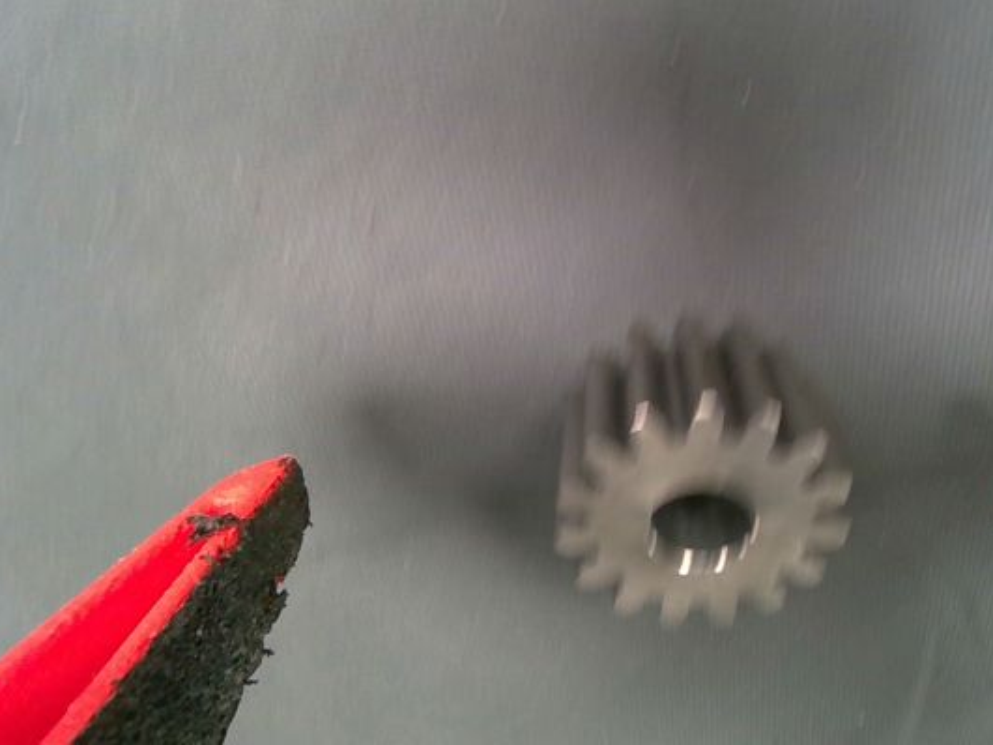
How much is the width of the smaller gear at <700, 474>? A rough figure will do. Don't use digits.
four centimetres

